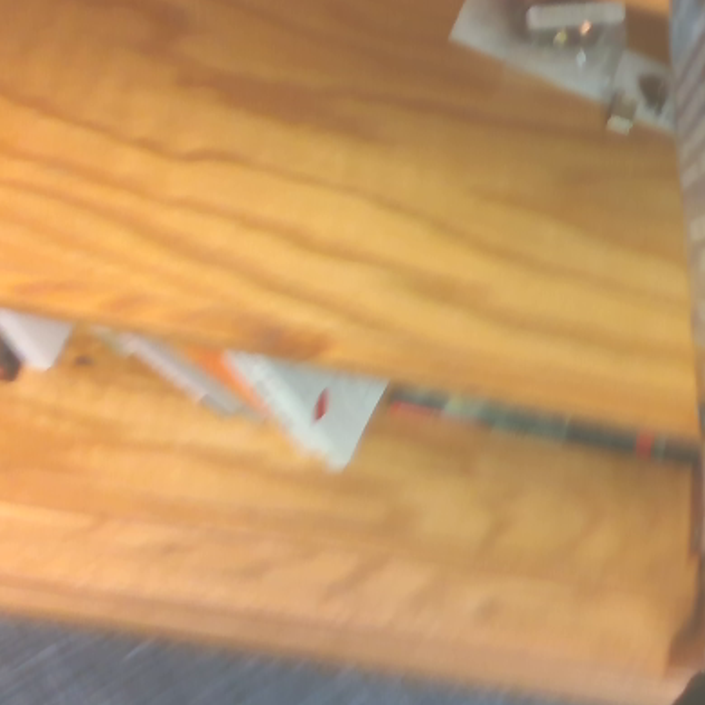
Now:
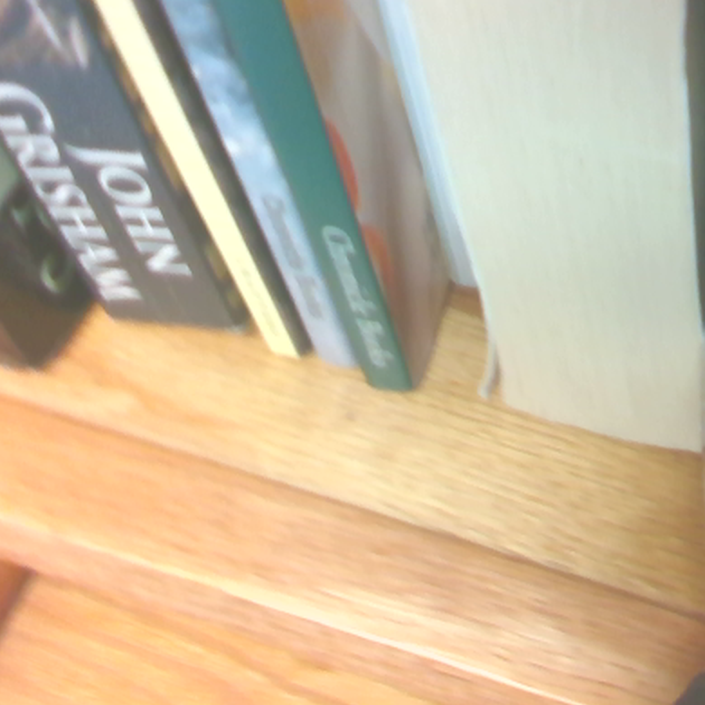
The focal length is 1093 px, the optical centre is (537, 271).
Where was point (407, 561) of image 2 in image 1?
out of view
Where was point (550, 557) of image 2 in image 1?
out of view
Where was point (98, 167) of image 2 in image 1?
out of view
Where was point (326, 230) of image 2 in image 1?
out of view
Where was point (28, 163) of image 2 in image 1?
out of view
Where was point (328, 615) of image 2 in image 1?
out of view
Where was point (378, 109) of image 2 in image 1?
out of view
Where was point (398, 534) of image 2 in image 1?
out of view
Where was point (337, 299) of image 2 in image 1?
out of view
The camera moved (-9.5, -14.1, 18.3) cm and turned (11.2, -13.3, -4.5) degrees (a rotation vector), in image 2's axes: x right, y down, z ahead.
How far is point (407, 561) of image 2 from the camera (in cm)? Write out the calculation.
Match in image 1: out of view, so can't triangulate
Depth by eye ~ 15.0 cm
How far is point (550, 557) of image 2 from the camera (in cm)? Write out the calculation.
Match in image 1: out of view, so can't triangulate
Depth by eye ~ 15.2 cm
